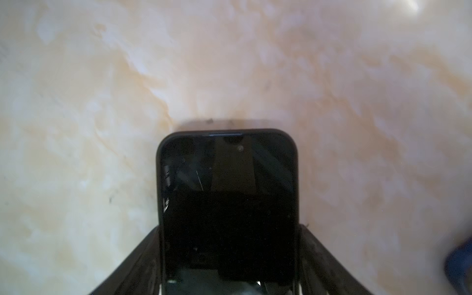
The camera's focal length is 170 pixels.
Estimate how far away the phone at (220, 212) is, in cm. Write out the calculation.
Actual size ≈ 7.2 cm
Opposite edges: (159, 214), (298, 211)
Apparent size = √((298 - 159)² + (214 - 211)²) = 139 px
Distance from the camera = focal length · actual size / apparent size = 170 · 7.2 / 139 = 8.8 cm
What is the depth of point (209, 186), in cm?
8.6
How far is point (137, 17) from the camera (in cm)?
9.5
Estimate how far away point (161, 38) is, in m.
0.095
